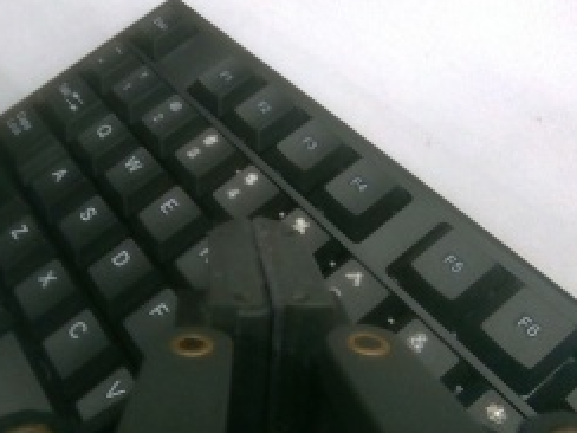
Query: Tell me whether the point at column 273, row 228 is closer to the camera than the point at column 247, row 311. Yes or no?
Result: No.
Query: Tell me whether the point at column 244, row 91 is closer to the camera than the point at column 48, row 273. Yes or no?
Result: No.
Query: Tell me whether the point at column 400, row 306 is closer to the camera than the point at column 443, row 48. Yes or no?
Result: Yes.
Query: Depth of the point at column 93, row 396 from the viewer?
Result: 11.1 cm.
